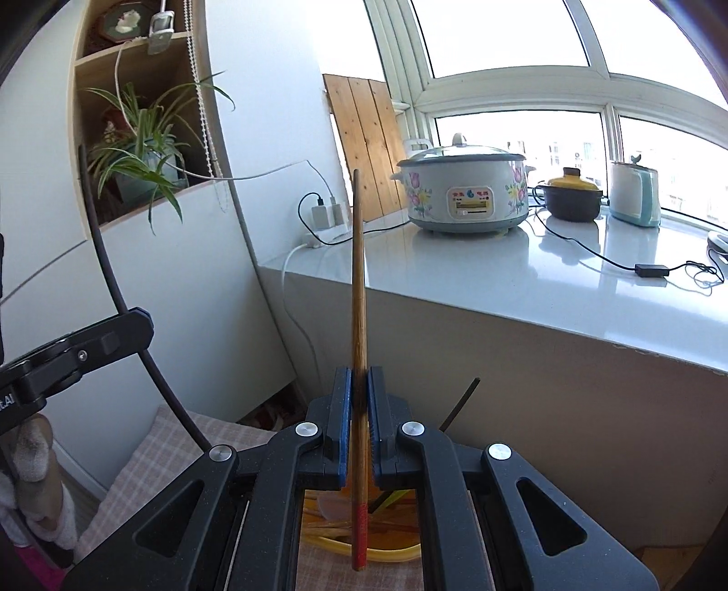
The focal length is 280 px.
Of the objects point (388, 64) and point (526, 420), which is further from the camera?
point (388, 64)

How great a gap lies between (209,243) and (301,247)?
199mm

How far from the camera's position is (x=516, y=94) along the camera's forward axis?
587 millimetres

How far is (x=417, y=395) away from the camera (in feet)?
1.23

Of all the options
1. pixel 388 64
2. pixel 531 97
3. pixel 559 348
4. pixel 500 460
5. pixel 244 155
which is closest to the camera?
pixel 500 460

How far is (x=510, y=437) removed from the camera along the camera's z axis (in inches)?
11.18

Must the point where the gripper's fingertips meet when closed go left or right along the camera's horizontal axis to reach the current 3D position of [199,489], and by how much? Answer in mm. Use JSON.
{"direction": "left", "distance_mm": 42}

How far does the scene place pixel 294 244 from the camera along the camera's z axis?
0.61m

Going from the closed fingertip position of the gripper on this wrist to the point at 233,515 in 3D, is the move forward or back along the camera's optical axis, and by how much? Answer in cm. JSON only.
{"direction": "back", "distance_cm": 7.8}

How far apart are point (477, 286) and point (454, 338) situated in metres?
0.07

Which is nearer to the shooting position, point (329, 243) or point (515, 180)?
point (515, 180)

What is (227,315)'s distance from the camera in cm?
53.9

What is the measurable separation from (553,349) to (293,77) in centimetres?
72.6

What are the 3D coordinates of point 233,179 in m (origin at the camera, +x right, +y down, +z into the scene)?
(-0.246, -0.241, 0.471)

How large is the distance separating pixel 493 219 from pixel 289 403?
0.69 meters

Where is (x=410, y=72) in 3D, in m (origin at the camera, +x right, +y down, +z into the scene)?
(0.188, -0.837, 0.749)

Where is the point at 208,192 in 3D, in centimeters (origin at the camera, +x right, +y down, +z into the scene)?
(-28.9, -21.1, 45.5)

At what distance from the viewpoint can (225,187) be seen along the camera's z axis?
47.7 centimetres

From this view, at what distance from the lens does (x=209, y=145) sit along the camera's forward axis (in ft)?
1.37

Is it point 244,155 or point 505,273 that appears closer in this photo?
point 505,273

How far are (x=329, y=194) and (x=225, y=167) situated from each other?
0.883 ft

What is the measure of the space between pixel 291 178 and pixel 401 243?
29.1cm

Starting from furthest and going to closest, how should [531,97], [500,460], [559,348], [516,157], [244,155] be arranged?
1. [531,97]
2. [244,155]
3. [516,157]
4. [559,348]
5. [500,460]

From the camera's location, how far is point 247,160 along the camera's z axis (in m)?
0.48

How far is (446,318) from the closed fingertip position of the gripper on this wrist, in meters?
0.19

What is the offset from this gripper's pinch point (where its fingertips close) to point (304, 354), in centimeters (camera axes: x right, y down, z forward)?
(-11.9, 7.6, 46.0)

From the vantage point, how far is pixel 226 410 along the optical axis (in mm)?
566
